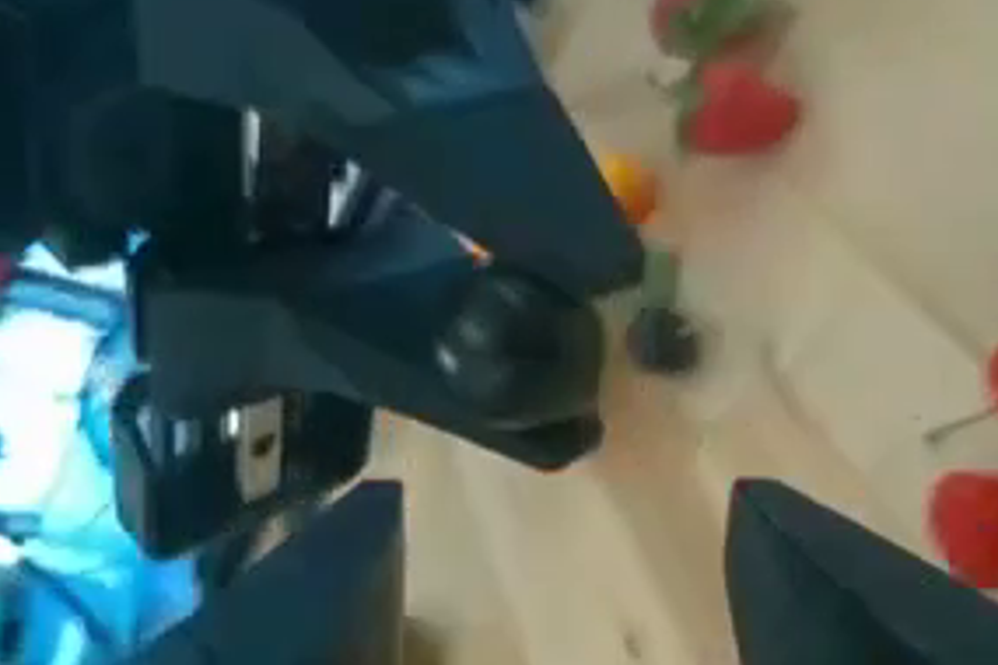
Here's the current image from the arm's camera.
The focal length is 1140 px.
(1) If the image is read out row by row starting from the top, is the strawberry at 740,117 reached before the round dark berry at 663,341?
Solution: Yes
(2) If you pan a magnifier upward starting at the photo's bottom edge, which of the round dark berry or the strawberry at 740,117 does it pass over first?
Solution: The round dark berry
(3) Turning the image 90 degrees counterclockwise, in which half would the round dark berry land, bottom or top?
Solution: Top
(4) Moving sideways, through which edge could the strawberry at 740,117 leave the frame after the shorter trip: left or right?
Solution: Right
(5) Which side of the image centre is crowded by the round dark berry, left or right?
Solution: Right
